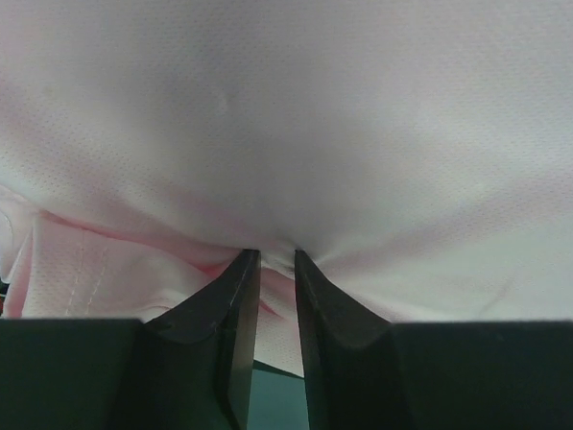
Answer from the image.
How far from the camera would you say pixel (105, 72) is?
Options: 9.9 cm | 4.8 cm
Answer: 9.9 cm
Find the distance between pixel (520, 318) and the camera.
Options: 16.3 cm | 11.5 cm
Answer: 16.3 cm
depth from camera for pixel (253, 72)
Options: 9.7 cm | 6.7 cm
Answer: 9.7 cm
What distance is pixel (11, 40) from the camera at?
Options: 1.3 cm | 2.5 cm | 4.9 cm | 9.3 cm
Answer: 9.3 cm
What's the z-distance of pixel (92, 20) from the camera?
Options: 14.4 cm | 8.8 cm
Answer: 8.8 cm
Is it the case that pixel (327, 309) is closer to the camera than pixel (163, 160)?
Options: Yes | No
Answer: Yes
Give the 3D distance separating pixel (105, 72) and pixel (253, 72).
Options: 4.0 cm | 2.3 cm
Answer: 4.0 cm
